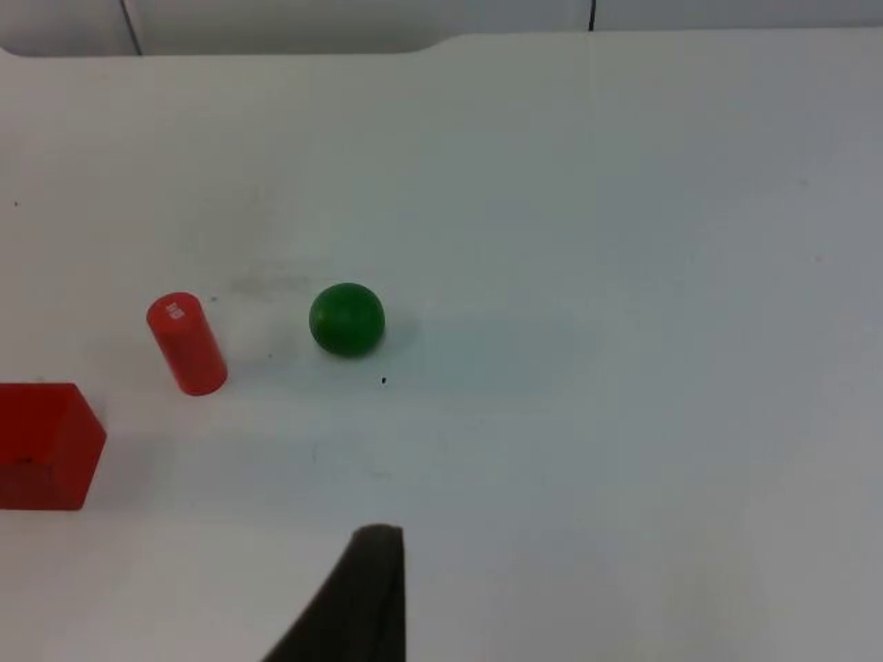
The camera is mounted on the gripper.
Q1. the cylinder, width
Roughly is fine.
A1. 1 inch

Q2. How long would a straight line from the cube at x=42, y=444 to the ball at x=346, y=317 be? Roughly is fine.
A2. 7 inches

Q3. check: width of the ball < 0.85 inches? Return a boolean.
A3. false

